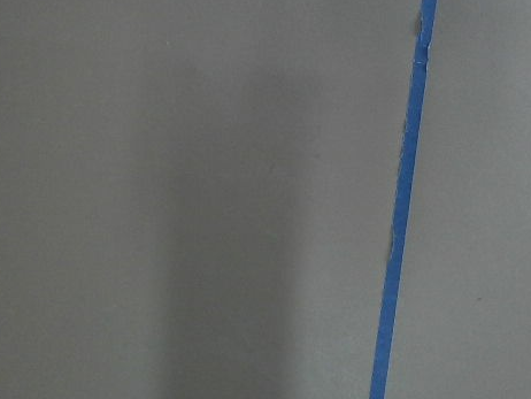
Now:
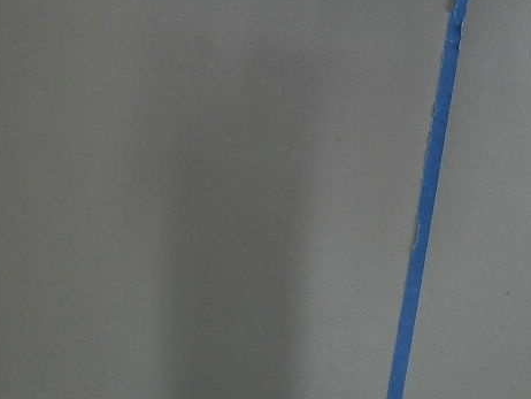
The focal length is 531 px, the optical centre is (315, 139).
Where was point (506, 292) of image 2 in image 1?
[479, 298]
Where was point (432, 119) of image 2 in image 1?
[404, 135]
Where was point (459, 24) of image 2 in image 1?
[425, 47]
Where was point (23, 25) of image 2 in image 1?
[20, 56]
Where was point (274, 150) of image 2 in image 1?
[256, 167]
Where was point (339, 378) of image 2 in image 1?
[323, 386]
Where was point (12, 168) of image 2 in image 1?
[8, 190]
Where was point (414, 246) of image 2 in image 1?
[390, 256]
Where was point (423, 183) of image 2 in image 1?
[397, 195]
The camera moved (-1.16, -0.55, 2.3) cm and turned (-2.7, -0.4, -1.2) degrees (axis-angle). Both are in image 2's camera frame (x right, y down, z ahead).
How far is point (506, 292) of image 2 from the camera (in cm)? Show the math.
In image 1: (479, 298)
Lens distortion: small
With the camera's turn undone = (479, 298) rotated by (2.7, 0.4, 1.2) degrees = (478, 275)
Parallax in x = 478 - 506 = -28 px
Pixels from centre = 478 - 315 = 163 px
Depth = (focal length * move right - pixels from centre * move ahead) / parallax = (531 * (-1.16) - 163 * 2.3) / (-28) = (-615.96 - 374.9) / (-28) = -990.86 / (-28) = 35.4 cm
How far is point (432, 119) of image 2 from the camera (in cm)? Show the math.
In image 1: (404, 135)
Lens distortion: small
With the camera's turn undone = (404, 135) rotated by (2.7, 0.4, 1.2) degrees = (408, 112)
Parallax in x = 408 - 432 = -24 px
Pixels from centre = 408 - 315 = 93 px
Depth = (focal length * move right - pixels from centre * move ahead) / parallax = (531 * (-1.16) - 93 * 2.3) / (-24) = (-615.96 - 213.9) / (-24) = -829.86 / (-24) = 34.6 cm
